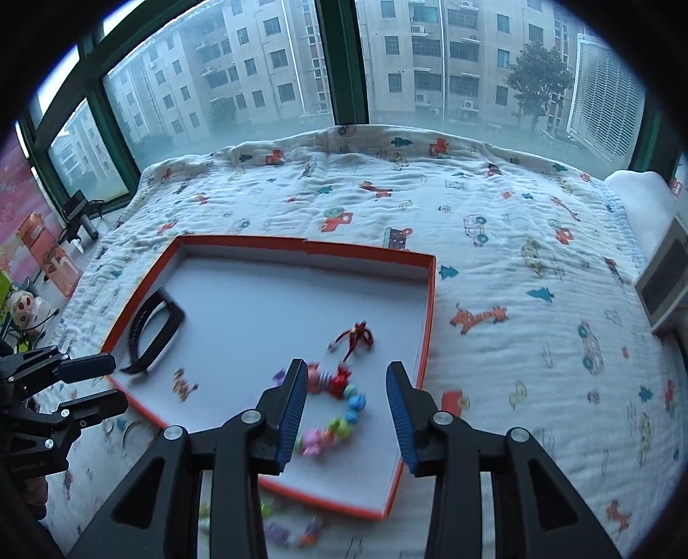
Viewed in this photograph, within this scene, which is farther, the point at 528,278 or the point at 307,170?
the point at 307,170

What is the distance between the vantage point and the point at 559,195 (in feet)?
0.900

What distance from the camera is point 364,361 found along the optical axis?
0.613 ft

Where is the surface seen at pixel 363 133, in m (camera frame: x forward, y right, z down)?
(0.350, 0.028, -0.252)

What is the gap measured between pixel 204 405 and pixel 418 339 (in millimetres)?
176

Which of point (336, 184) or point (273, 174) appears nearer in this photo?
point (336, 184)

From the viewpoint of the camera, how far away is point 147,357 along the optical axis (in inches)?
7.55

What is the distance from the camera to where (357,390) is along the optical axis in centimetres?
17.4

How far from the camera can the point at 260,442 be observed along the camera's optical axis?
0.228 ft

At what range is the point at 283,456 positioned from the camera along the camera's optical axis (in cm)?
6.8

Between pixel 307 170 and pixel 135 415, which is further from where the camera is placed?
pixel 307 170

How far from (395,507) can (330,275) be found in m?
0.195

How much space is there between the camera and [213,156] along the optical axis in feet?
1.404

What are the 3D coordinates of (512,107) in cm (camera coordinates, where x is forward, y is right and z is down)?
(28.4, 27.5, -31.2)

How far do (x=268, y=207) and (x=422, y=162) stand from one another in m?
0.231

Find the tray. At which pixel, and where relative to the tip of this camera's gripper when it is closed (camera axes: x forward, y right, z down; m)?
(429,301), offset (0.058, 0.060, -0.034)

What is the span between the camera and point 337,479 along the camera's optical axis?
138mm

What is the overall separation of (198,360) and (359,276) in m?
0.163
